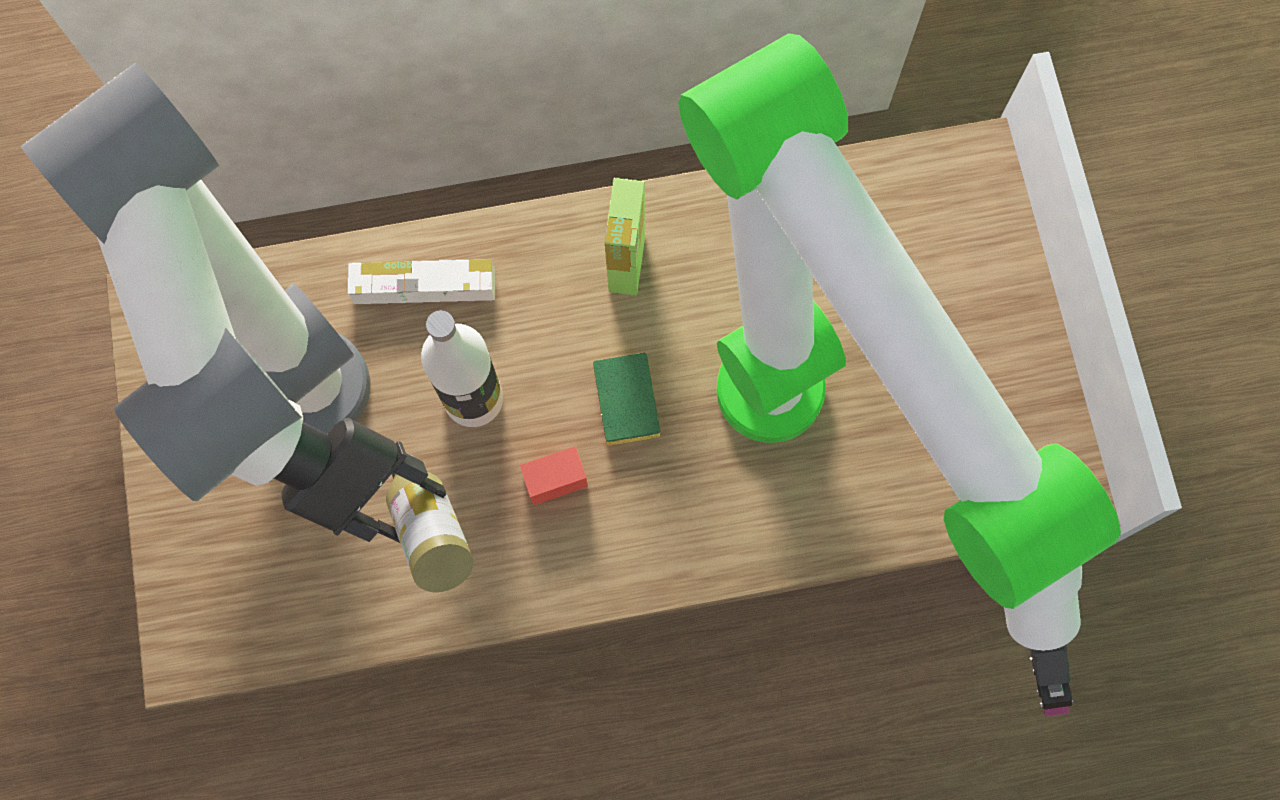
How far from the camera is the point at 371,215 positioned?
8.473 ft

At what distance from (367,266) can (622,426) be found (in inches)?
15.26

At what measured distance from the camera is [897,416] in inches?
71.56

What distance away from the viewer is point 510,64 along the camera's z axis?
2.22 meters

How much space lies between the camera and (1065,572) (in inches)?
49.26

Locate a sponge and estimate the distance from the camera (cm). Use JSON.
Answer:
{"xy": [626, 399], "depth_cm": 180.0}

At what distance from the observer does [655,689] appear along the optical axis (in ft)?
7.73

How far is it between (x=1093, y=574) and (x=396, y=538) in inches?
55.37

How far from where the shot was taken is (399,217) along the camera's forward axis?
258.1 cm

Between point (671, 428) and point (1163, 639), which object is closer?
point (671, 428)

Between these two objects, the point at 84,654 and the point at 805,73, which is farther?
the point at 84,654

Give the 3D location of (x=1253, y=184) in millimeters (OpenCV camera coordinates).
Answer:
(1108, -389, 2587)

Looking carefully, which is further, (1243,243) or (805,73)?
(1243,243)

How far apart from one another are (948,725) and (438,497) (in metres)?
1.24

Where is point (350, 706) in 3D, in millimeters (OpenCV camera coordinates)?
(-476, 504, 2353)

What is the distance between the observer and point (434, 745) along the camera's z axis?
233.6 centimetres

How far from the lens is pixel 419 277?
1.83 metres

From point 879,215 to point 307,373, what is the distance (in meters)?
0.72

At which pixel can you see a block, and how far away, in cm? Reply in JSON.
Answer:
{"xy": [554, 475], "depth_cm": 174.7}
